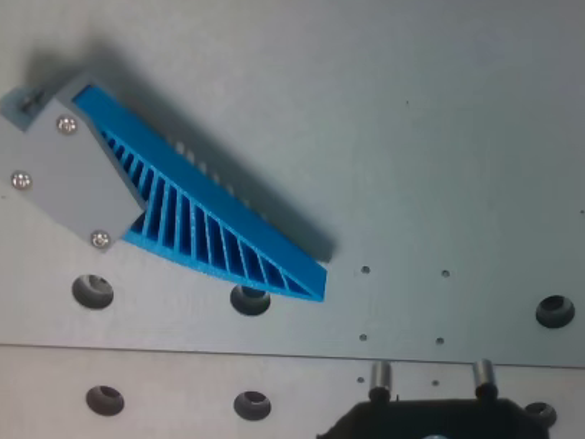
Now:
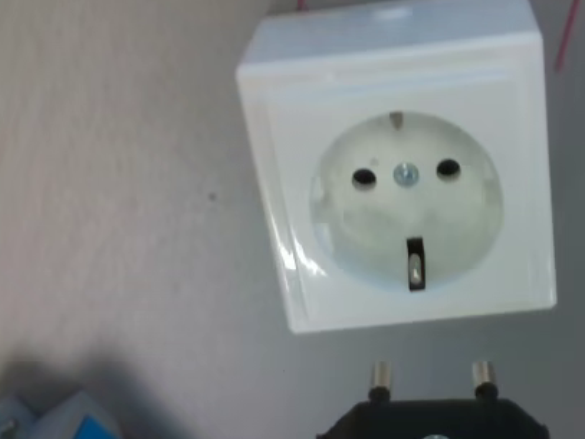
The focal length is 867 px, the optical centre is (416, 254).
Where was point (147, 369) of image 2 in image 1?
[129, 44]
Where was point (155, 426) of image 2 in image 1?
[146, 95]
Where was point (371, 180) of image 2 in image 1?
out of view
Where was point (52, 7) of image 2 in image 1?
out of view
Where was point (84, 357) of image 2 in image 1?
[83, 42]
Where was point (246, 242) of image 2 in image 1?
out of view
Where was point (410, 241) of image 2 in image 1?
out of view
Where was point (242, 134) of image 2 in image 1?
out of view
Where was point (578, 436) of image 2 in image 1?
[460, 50]
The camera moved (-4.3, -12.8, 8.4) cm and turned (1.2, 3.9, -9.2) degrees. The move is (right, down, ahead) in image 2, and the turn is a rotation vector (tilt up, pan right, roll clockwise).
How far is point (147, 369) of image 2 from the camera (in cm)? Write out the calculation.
In image 1: (129, 44)
Lens distortion: small
With the camera's turn undone = (129, 44) rotated by (-1.2, -3.9, 9.2) degrees = (101, 10)
Shift in y = 10 - 369 = -359 px
Pixels from centre = 10 - 254 = -244 px
Depth = (focal length * move down - pixels from centre * move ahead) / shift = (867 * (-12.8) - (-244) * 8.4) / (-359) = (-11097.6 - (-2049.6)) / (-359) = -9048 / (-359) = 25.2 cm
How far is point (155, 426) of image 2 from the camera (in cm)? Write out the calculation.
In image 1: (146, 95)
Lens distortion: small
With the camera's turn undone = (146, 95) rotated by (-1.2, -3.9, 9.2) degrees = (110, 64)
Shift in y = 64 - 426 = -362 px
Pixels from centre = 64 - 254 = -190 px
Depth = (focal length * move down - pixels from centre * move ahead) / shift = (867 * (-12.8) - (-190) * 8.4) / (-362) = (-11097.6 - (-1596)) / (-362) = -9501.6 / (-362) = 26.2 cm
